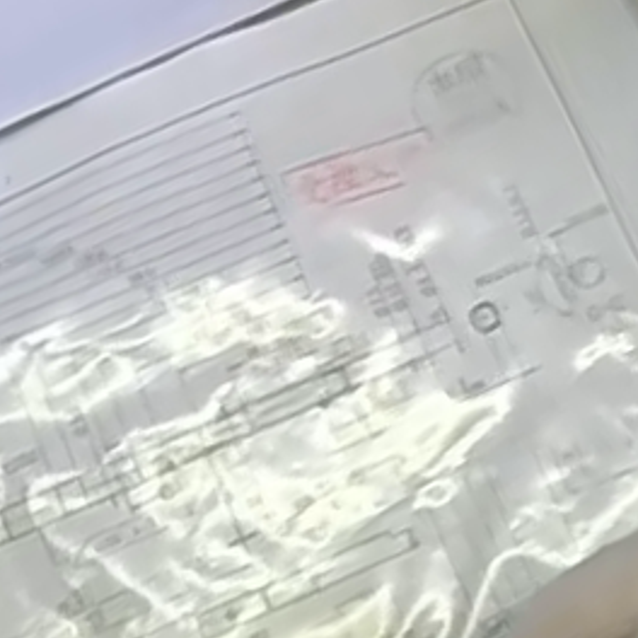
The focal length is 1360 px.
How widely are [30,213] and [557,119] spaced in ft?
0.405

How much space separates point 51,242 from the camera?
1.054 ft

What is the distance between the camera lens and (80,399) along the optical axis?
0.312m

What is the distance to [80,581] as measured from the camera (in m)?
0.304

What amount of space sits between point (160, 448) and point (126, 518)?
17mm

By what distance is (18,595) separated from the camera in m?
0.305

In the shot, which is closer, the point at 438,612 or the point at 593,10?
the point at 438,612

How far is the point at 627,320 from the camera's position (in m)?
0.296

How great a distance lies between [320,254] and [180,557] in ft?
0.242

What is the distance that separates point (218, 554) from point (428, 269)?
0.257 ft

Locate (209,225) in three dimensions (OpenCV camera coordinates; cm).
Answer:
(-2.5, -2.1, 31.5)

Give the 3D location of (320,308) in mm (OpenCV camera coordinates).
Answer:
(0, -2, 307)

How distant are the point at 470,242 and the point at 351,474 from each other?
0.058 meters

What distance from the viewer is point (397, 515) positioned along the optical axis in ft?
0.969

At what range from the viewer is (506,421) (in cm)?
29.7

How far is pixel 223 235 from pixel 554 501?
0.314ft

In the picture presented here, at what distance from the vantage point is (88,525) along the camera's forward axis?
1.006 ft

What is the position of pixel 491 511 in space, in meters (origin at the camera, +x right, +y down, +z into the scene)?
(0.037, 0.042, 0.292)

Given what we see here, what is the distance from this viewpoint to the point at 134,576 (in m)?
0.303

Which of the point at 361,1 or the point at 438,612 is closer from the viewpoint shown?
the point at 438,612
